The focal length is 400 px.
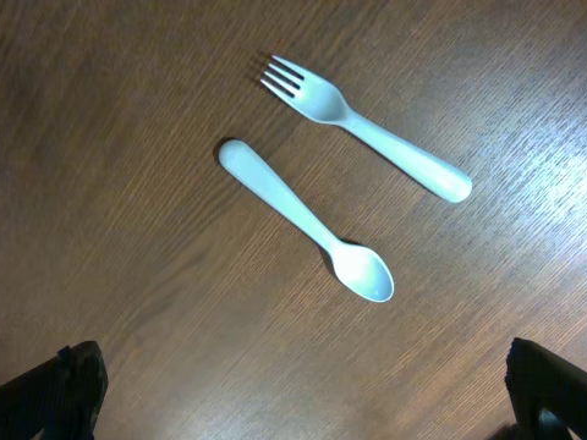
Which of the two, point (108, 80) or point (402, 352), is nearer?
point (108, 80)

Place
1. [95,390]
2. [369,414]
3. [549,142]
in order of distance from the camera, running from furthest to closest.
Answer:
[369,414] → [549,142] → [95,390]

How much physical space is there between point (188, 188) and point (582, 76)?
0.27 m

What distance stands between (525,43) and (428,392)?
28.1cm

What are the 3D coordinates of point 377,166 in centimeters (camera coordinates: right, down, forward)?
(5.7, -3.6, 27.2)

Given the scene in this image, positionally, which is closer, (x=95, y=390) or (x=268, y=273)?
(x=95, y=390)

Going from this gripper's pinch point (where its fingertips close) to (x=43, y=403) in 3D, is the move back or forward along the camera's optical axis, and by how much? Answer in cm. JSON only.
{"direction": "back", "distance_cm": 2.1}

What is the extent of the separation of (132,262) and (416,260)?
8.34 inches

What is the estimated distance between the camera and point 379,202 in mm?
281

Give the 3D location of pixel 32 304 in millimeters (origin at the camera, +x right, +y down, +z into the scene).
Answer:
(-203, 66, 307)

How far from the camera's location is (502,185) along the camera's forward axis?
27.8 centimetres

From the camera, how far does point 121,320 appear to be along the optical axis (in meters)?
0.31

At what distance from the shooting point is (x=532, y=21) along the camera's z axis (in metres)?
0.24

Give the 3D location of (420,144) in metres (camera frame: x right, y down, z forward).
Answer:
(0.086, -0.051, 0.267)

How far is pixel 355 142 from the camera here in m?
0.27

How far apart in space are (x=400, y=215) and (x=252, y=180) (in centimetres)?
10.8

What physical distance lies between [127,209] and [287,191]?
0.11m

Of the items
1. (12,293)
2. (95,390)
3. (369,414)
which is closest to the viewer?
(95,390)

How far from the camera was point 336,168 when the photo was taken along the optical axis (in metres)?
0.27

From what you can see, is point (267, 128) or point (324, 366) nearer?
point (267, 128)

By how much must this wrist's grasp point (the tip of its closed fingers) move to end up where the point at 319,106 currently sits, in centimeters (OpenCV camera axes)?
(1.6, -10.7, 15.8)

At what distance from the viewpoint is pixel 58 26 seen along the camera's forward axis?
0.787ft

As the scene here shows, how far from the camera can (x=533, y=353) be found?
0.09 m

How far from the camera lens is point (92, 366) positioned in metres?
0.09

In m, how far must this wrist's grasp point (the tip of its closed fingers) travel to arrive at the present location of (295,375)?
0.26

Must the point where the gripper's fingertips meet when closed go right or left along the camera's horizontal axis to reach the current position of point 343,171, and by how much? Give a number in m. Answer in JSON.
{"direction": "right", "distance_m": 0.034}

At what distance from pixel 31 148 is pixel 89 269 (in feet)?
0.31
